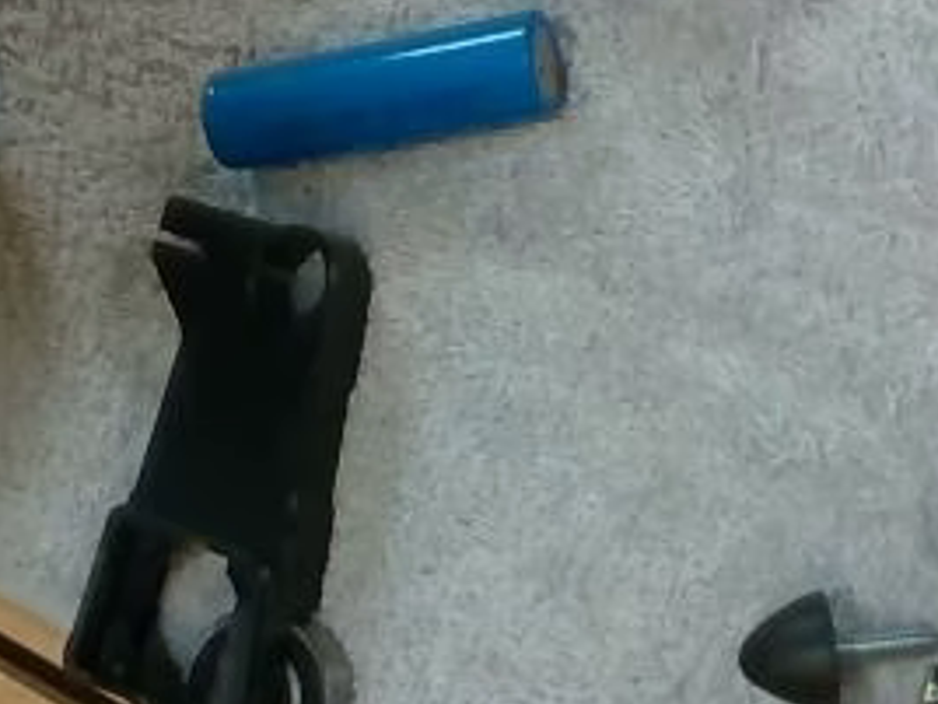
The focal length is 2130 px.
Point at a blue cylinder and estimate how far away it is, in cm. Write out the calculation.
Location: (477, 75)
Edge pixels: (204, 129), (561, 60)
Span in pixels = √((561 − 204)² + (129 − 60)²) = 364 px
Real span ≈ 6.7 cm
Distance = focal length × real span / span in pixels = 2130 × 6.7 / 364 = 39.2 cm
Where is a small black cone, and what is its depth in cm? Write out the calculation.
Location: (789, 653)
Edge pixels: (791, 604), (791, 702)
Span in pixels = 702 − 604 = 98 px
Real span ≈ 1.6 cm
Distance = focal length × real span / span in pixels = 2130 × 1.6 / 98 = 34.8 cm
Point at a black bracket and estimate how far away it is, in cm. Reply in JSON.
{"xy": [274, 299], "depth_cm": 38.2}
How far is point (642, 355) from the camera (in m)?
0.366
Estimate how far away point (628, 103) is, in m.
0.370
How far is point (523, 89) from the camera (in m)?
0.363
